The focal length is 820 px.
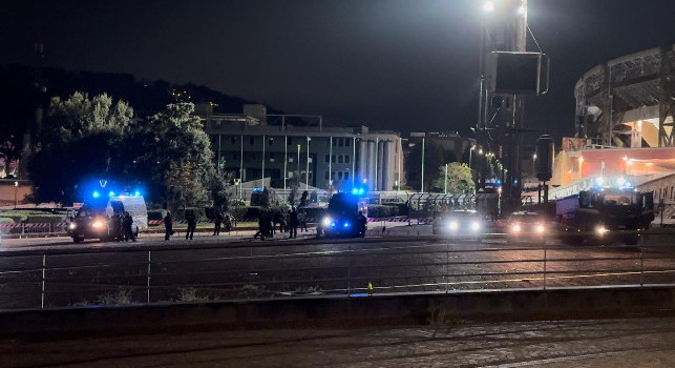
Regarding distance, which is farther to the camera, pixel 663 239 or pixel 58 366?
pixel 663 239

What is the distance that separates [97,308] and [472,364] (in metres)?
5.11

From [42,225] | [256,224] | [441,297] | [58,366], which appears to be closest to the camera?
[58,366]

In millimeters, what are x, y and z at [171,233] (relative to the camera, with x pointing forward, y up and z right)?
(41562, -2543, -8458)

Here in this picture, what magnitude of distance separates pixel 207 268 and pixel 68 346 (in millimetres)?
13317

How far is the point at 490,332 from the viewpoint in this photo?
1138 centimetres

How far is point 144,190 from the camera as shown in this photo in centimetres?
6812

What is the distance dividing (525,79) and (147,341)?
19924mm

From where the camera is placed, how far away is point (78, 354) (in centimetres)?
966

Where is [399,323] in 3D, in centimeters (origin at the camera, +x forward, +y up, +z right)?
(1191, -203, 91)

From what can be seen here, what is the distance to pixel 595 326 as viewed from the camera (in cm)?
1189

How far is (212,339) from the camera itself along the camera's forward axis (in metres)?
10.7

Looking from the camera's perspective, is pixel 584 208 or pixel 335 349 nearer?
pixel 335 349

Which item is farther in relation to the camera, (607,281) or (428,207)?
(428,207)

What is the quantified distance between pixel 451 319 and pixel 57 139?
69660mm

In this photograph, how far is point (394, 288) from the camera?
52.3 ft

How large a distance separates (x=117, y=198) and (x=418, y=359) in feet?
115

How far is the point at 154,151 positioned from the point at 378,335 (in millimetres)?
59734

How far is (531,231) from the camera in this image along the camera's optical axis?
1296 inches

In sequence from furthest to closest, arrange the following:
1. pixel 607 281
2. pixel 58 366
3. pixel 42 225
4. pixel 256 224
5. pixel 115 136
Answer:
pixel 115 136
pixel 256 224
pixel 42 225
pixel 607 281
pixel 58 366

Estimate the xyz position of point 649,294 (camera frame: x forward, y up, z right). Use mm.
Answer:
(13148, -1787, 5030)

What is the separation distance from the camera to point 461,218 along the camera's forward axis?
38.6 m

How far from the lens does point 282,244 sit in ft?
38.1
